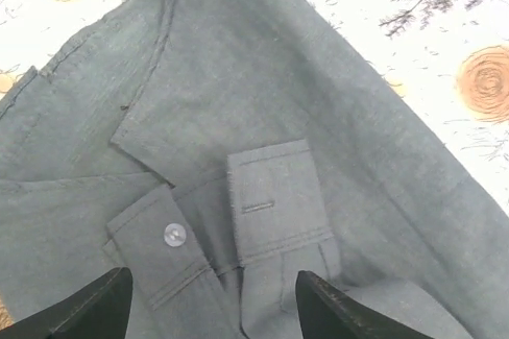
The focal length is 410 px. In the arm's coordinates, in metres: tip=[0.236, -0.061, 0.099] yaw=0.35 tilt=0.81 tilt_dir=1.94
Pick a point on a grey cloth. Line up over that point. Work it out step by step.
Grey cloth: pixel (209, 70)
Spot straight below the gripper: (215, 255)
Offset right in the picture ≈ -0.005 m
Offset up in the picture ≈ 0.100 m
Picture right, in the arm's axes = (cos(yaw), sin(yaw)) = (cos(0.35), sin(0.35)) = (0.939, 0.343)
Picture up, in the arm's axes = (-sin(yaw), cos(yaw)) = (-0.343, 0.939)
Move = offset right * picture right + offset up * picture up = -0.005 * (0.939, 0.343) + 0.100 * (-0.343, 0.939) = (-0.039, 0.092) m
Goal = tip + move = (0.236, -0.061) + (-0.039, 0.092) = (0.197, 0.031) m
Distance to move = sqrt((-0.039)^2 + 0.092^2) = 0.100 m
Lined up to begin with (within 0.02 m)? 0.100 >= 0.02, so no
